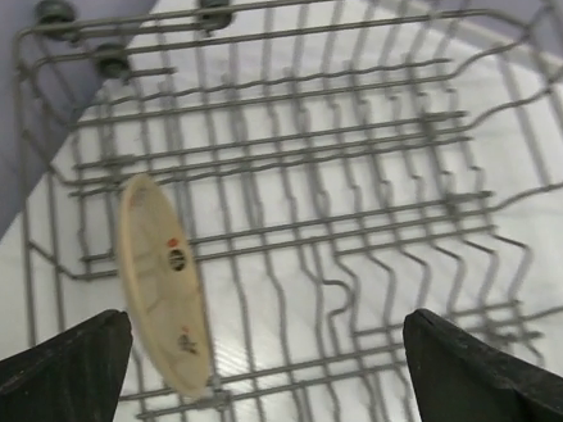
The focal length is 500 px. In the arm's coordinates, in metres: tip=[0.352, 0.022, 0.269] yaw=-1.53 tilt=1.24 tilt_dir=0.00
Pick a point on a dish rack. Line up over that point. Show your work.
Dish rack: pixel (363, 168)
Going straight down, the gripper lands at: (246, 396)
Error right in the picture ~ 0.102 m
Error up in the picture ~ 0.200 m
Picture right, in the arm's axes = (cos(yaw), sin(yaw)) = (cos(-1.53), sin(-1.53)) = (0.041, -0.999)
Picture up, in the arm's axes = (-sin(yaw), cos(yaw)) = (0.999, 0.041)
Move = error right * picture right + error up * picture up = 0.102 * (0.041, -0.999) + 0.200 * (0.999, 0.041) = (0.204, -0.094) m
New position = tip + move = (0.352, 0.022) + (0.204, -0.094) = (0.556, -0.072) m
Distance to move = sqrt(0.204**2 + (-0.094)**2) = 0.225 m
Lined up before moving (within 0.02 m)? 0.225 >= 0.02, so no
